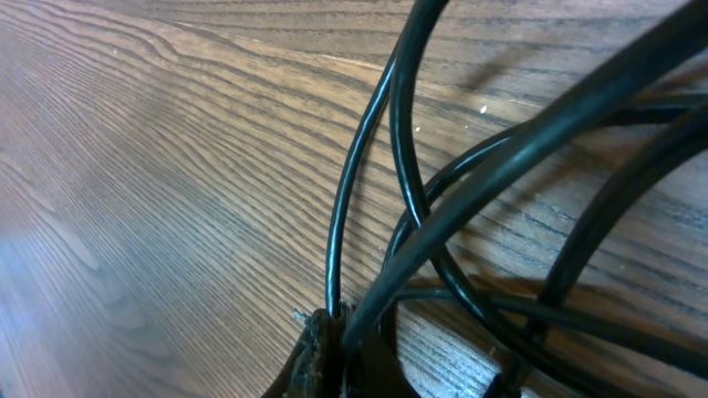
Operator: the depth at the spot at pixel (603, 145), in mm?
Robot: 82 mm
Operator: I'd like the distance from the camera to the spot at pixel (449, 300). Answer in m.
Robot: 0.102 m
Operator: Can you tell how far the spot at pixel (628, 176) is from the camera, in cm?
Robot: 7.4 cm
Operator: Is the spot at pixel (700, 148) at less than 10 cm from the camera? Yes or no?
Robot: yes
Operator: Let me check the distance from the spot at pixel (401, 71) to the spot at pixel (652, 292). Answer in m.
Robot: 0.074 m
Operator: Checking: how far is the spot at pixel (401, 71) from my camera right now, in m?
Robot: 0.084 m
